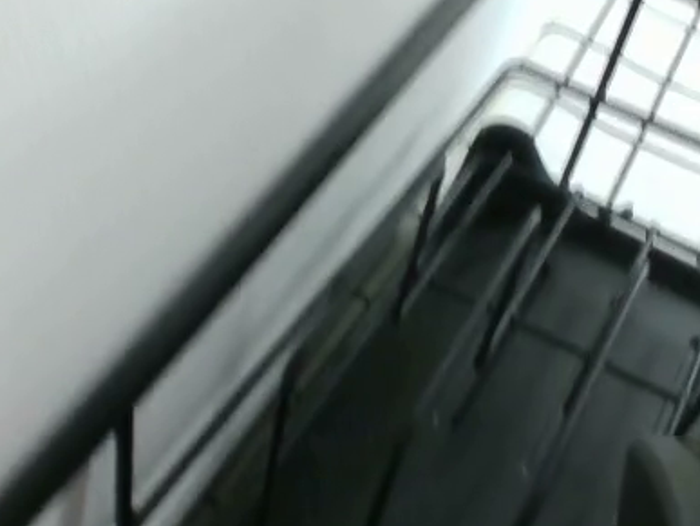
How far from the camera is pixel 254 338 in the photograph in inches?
11.36

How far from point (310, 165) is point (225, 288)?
0.129 ft

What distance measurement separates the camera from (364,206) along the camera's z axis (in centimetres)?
33.1

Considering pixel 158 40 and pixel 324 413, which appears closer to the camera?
pixel 158 40

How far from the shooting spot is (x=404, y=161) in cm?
35.3

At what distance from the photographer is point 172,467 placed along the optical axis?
266 mm

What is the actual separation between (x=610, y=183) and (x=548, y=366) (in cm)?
11.2

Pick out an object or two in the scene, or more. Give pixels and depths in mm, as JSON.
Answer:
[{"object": "white wall", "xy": [22, 71], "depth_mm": 145}]

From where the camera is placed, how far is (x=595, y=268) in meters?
0.405

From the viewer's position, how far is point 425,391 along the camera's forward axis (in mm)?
351

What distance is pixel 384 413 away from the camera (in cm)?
34.7

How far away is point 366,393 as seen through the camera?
350 mm

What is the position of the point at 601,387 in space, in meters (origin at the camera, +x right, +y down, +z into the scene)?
(0.083, 0.041, 0.368)

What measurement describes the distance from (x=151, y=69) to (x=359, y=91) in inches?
4.05

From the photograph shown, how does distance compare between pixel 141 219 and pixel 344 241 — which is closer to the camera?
pixel 141 219

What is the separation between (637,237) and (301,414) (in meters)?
0.150

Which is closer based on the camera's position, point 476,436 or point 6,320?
point 6,320

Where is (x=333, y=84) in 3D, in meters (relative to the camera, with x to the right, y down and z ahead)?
(-0.004, -0.041, 0.252)
